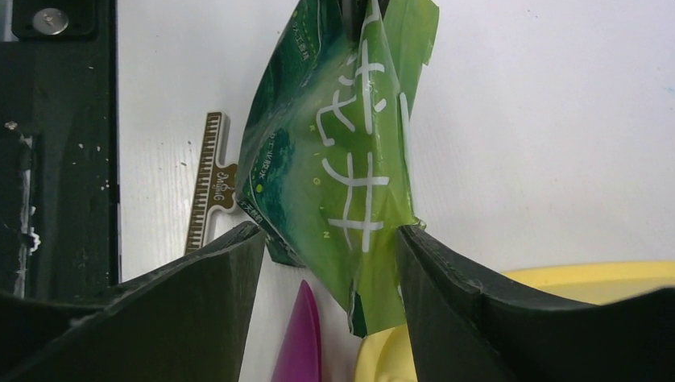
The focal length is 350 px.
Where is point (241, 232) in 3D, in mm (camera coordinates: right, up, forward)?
(-36, -15, 128)

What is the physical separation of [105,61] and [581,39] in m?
0.534

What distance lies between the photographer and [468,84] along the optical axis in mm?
383

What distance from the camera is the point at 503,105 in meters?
0.382

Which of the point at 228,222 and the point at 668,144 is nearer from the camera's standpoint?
the point at 228,222

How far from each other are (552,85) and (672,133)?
151 mm

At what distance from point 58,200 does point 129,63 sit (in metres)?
0.143

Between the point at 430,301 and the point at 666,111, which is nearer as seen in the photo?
the point at 430,301

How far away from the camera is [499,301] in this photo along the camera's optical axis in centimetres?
6.7

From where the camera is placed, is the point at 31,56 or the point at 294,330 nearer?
the point at 294,330

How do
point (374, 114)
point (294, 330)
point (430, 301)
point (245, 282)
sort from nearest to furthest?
point (430, 301), point (245, 282), point (374, 114), point (294, 330)

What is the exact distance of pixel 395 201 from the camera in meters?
0.145

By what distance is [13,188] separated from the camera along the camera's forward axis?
0.286 metres

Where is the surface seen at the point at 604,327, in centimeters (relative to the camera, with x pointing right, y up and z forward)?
(3.1, -1.6, 4.1)

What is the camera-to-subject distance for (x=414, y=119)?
362 millimetres

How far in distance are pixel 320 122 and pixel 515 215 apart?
27.2 centimetres

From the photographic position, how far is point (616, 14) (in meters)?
0.441

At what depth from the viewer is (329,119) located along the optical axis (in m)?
0.157

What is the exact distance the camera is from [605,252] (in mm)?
353

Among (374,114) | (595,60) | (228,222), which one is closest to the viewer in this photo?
(374,114)

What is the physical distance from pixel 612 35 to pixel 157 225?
1.849ft

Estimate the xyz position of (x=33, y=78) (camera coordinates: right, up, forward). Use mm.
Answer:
(-280, 103, 313)

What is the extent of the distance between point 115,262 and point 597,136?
50.3 centimetres
